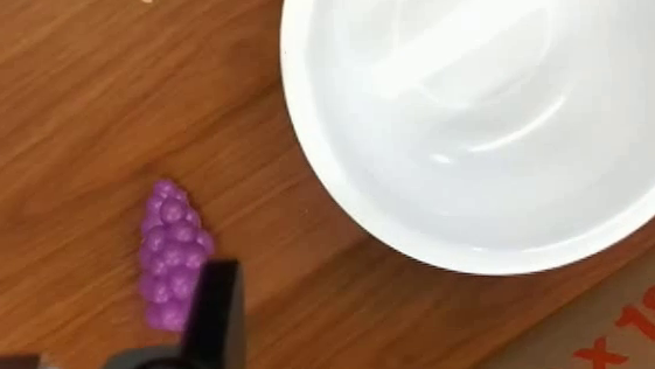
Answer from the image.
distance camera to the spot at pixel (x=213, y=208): 42.4 cm
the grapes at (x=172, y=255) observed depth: 39.7 cm
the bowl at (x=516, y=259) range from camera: 38.1 cm
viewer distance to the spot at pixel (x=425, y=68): 42.1 cm
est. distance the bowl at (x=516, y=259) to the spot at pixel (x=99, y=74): 20.8 cm
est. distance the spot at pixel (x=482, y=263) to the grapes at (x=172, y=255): 14.2 cm
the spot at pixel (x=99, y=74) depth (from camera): 39.7 cm
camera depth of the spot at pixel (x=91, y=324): 43.0 cm
